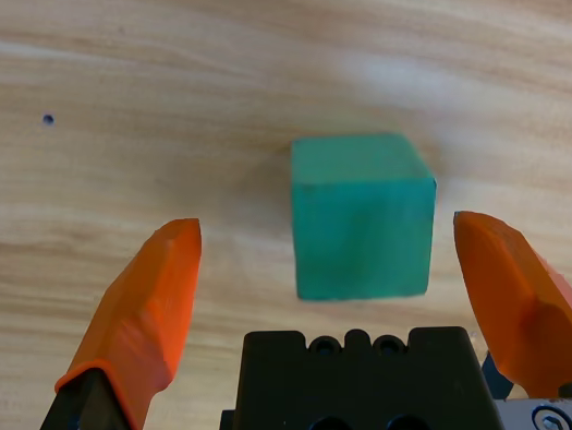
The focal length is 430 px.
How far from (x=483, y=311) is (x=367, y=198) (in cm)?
4.5

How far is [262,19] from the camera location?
0.134 meters

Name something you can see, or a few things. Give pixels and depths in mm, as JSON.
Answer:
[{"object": "green cube", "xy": [362, 214], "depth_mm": 119}]

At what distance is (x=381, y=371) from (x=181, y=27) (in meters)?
0.117

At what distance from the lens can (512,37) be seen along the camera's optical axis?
0.438ft

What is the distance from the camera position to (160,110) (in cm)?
14.8

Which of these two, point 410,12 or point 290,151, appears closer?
point 410,12

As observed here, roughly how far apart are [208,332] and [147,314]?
0.103 m

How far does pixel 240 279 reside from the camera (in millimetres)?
180

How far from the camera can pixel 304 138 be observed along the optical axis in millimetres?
151

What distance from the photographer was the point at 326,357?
0.076 meters

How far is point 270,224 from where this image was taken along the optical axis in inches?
6.60

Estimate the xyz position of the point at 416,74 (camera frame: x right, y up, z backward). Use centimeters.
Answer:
(4.3, 4.7, -14.0)

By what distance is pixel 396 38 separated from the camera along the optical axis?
13.5cm

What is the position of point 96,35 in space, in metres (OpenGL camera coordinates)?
(-0.060, 0.057, -0.137)

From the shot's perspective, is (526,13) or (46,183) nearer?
(526,13)

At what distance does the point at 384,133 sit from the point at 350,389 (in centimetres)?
10.1

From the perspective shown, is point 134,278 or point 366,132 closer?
point 134,278
